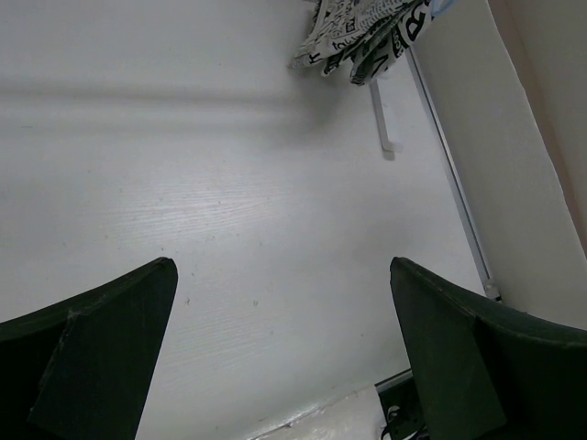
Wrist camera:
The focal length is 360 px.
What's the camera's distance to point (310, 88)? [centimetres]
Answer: Approx. 63.6 cm
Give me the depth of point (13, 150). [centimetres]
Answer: Approx. 40.4 cm
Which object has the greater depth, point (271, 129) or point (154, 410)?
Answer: Point (271, 129)
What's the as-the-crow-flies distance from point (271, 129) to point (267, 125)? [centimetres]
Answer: Approx. 0.9 cm
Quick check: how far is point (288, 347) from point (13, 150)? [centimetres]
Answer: Approx. 41.0 cm
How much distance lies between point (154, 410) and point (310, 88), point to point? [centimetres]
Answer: Approx. 54.2 cm
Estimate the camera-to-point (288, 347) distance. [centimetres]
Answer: Approx. 48.9 cm
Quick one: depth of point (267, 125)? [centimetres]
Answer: Approx. 57.3 cm
